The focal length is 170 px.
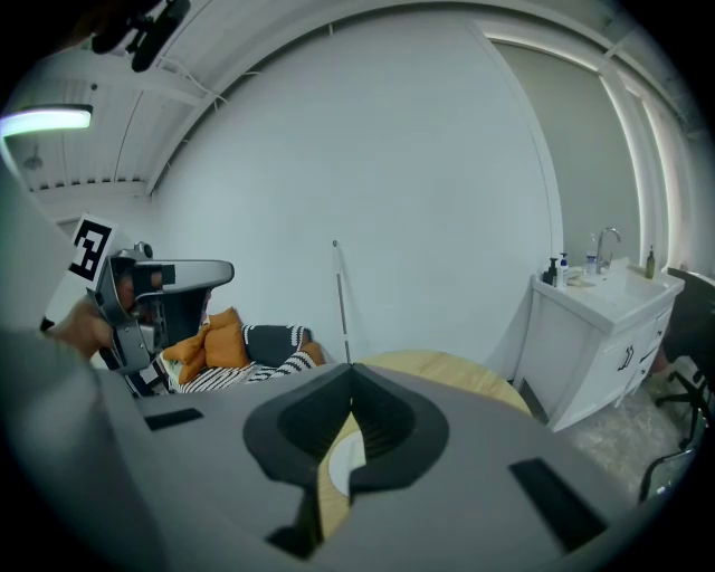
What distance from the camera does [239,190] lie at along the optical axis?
0.956 metres

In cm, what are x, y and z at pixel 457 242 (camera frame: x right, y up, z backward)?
(47.0, 19.0, -71.2)

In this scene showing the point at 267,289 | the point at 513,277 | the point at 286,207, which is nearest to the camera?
the point at 513,277

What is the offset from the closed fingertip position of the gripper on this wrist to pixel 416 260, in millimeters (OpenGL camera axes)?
(294, 164, -684)

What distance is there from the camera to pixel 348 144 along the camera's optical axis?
0.712 meters

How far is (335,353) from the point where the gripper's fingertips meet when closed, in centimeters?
107.5

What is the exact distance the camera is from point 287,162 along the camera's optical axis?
818 mm

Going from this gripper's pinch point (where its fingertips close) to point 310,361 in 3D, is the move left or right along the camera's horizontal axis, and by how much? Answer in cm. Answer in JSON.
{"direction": "left", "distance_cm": 27.1}

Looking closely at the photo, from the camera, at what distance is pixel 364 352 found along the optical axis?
1.015 meters

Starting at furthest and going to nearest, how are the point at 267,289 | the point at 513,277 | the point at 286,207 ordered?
the point at 267,289
the point at 286,207
the point at 513,277

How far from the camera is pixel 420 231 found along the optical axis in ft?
2.452

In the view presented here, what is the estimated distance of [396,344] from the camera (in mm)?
941

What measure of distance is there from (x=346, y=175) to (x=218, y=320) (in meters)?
1.525

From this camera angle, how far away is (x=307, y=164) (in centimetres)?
79.4

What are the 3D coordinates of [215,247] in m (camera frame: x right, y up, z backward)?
(-1.196, 0.306, -1.167)

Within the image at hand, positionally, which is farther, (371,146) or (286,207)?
(286,207)

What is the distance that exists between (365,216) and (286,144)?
66.7 cm

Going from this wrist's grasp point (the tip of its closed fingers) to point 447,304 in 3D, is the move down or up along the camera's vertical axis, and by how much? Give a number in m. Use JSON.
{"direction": "down", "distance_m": 0.053}

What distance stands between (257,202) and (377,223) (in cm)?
79.0

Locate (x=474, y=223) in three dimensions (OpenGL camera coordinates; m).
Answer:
(0.541, 0.275, -0.665)

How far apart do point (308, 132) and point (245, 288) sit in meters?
1.143

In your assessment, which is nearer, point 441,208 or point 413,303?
point 441,208

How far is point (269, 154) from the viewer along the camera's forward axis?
82.9cm

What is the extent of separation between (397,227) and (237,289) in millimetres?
1265

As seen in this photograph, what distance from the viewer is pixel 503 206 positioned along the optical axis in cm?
59.9

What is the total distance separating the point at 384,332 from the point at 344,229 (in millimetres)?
607
